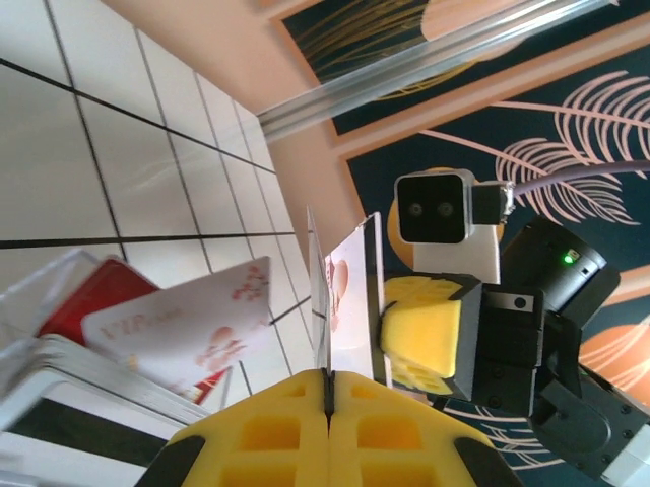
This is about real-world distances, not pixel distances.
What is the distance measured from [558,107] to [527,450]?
1.772ft

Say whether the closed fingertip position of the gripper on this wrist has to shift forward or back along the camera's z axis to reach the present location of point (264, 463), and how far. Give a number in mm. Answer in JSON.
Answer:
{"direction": "back", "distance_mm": 37}

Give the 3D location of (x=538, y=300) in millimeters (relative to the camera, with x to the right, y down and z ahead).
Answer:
(117, 30, 217)

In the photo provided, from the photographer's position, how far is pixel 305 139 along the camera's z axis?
697 millimetres

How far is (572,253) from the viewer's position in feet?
0.91

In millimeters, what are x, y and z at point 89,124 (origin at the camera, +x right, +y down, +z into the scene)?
(-151, -79, 259)

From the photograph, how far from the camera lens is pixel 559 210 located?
2.017 feet

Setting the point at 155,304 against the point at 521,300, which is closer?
the point at 155,304

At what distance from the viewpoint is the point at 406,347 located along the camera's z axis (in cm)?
16.7

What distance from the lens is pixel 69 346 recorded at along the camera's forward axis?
121 mm

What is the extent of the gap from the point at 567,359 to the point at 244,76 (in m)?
0.48

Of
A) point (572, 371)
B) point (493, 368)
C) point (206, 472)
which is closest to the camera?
point (206, 472)

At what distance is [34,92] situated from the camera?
0.730 feet

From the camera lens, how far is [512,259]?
0.29 meters

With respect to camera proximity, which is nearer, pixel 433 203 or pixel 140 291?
pixel 140 291

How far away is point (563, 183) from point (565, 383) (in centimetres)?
44.2

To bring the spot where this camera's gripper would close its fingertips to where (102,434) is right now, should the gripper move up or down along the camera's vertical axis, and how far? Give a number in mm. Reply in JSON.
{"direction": "down", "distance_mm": 28}

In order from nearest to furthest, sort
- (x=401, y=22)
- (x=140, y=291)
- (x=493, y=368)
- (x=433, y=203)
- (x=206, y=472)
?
(x=206, y=472) < (x=140, y=291) < (x=493, y=368) < (x=433, y=203) < (x=401, y=22)

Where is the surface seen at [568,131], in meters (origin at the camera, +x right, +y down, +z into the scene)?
(0.373, -0.174, 0.606)

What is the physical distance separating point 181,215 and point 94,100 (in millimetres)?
102

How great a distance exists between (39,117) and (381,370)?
226 mm

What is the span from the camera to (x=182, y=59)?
44.0 centimetres

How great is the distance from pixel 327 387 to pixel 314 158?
0.64m

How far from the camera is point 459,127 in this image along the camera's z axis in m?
0.64

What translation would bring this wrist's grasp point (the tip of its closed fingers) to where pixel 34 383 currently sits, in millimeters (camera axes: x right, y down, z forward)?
(-82, 4, 17)

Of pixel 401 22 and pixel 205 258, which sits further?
pixel 401 22

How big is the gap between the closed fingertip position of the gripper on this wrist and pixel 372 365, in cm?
6.9
